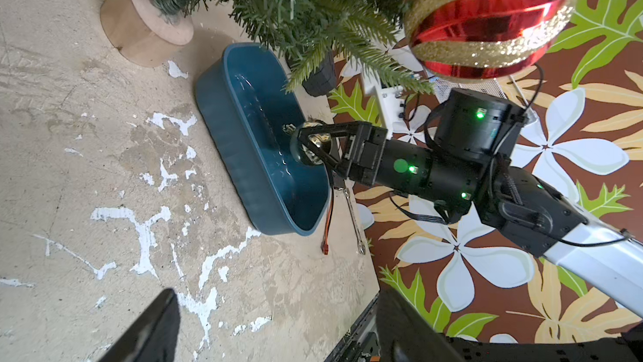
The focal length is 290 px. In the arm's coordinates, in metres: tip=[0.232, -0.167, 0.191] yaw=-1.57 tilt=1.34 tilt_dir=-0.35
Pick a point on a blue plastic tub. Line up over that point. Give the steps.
Blue plastic tub: pixel (245, 65)
Spot straight below the gripper: (35, 347)
Gap right in the image ≈ 0.112 m
Gap up in the image ≈ 0.344 m
Image right, in the arm's axes = (cos(yaw), sin(yaw)) = (cos(-1.57), sin(-1.57)) = (0.001, -1.000)
Image up, in the arm's axes = (-sin(yaw), cos(yaw)) = (1.000, 0.001)
Move = gap right × image right + gap up × image up = 0.112 × (0.001, -1.000) + 0.344 × (1.000, 0.001) = (0.344, -0.112) m
New position = tip + move = (0.232, -0.167) + (0.344, -0.112) = (0.576, -0.279) m
Distance to move = √(0.344² + (-0.112)²) = 0.362 m
Lined up before the move (within 0.02 m)? 0.362 ≥ 0.02, so no
